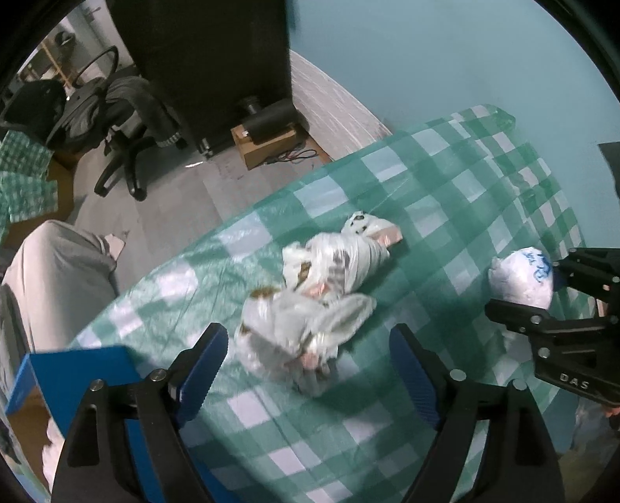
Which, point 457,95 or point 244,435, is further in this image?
point 457,95

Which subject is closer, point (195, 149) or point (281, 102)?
point (281, 102)

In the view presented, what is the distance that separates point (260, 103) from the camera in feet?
2.839

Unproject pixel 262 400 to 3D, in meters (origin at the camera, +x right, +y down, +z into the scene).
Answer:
(-0.037, 0.115, 0.158)

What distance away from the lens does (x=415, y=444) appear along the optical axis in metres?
0.146

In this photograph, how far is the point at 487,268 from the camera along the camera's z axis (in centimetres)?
18.4

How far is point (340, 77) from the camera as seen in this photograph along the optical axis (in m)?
0.573

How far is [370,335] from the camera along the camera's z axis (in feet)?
0.561

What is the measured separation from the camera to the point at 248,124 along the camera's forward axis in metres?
0.837

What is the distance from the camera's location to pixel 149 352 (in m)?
0.163

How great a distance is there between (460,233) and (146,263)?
111.9cm

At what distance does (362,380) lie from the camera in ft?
0.534

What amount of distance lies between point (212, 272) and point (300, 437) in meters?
0.153

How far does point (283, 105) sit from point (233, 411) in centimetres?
99.3

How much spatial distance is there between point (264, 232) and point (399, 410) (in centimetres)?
18.4

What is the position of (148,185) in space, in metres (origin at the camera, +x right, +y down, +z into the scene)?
(-0.810, -0.340, 0.985)

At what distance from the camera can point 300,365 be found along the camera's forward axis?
5.62 inches

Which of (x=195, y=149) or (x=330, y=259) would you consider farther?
(x=195, y=149)

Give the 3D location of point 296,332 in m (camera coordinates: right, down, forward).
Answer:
(-0.008, 0.046, 0.131)

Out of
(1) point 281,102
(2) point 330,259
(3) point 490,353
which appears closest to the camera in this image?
(2) point 330,259

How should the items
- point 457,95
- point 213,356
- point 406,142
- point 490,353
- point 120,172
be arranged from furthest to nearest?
point 120,172 > point 457,95 > point 406,142 > point 490,353 > point 213,356

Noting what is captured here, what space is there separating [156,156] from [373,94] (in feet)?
3.652

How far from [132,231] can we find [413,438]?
49.53 inches
